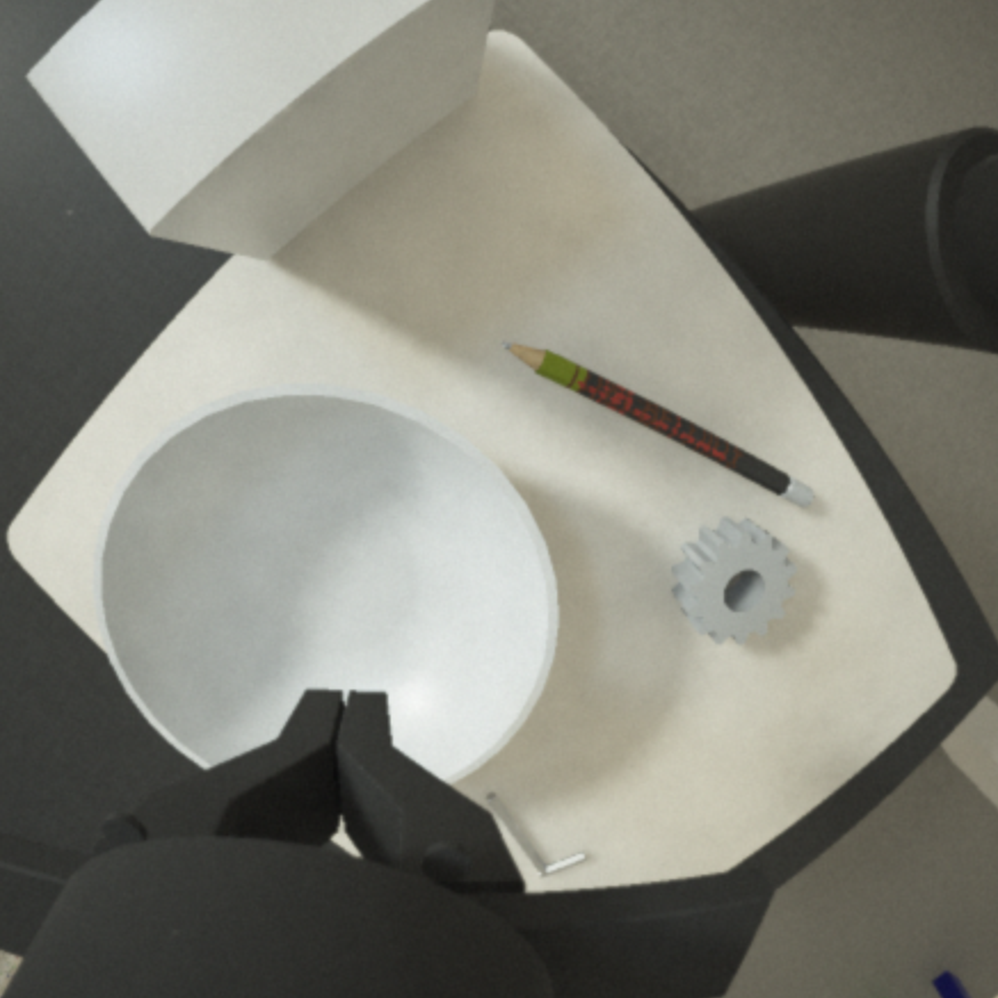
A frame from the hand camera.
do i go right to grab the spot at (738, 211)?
yes

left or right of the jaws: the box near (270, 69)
Hmm, left.

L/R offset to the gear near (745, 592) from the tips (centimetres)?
12.8 cm to the right, more or less.

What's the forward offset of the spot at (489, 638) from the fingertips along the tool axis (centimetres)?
Roughly 9.5 cm.

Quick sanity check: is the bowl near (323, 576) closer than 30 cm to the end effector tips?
yes

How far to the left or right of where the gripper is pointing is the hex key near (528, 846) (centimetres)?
About 5.5 cm to the right, I think.

